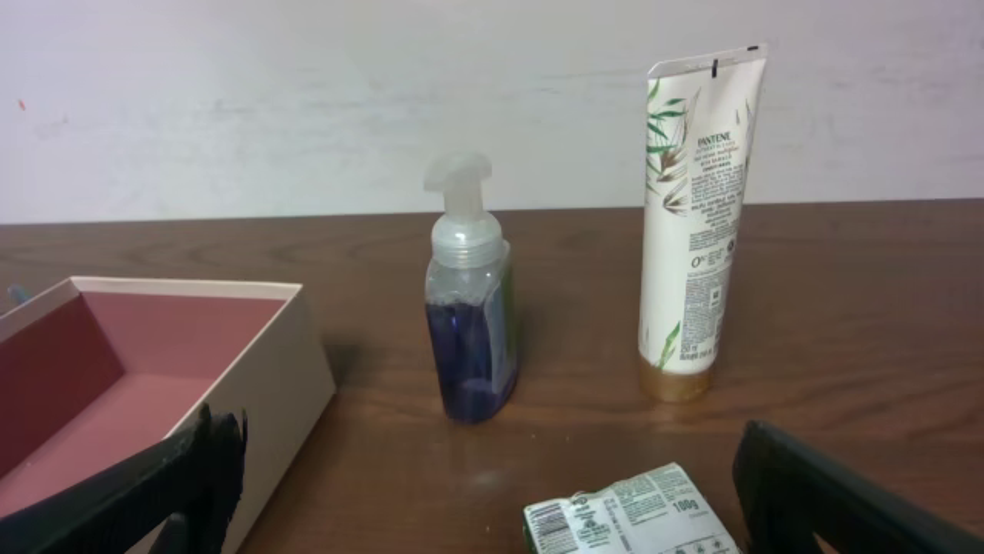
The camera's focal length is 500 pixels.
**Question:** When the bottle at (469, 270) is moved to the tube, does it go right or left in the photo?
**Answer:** Right

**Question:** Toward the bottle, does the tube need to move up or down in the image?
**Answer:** Down

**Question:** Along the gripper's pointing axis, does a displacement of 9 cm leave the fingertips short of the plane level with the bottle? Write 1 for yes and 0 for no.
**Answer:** 1

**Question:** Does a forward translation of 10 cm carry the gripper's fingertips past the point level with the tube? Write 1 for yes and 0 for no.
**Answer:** 0

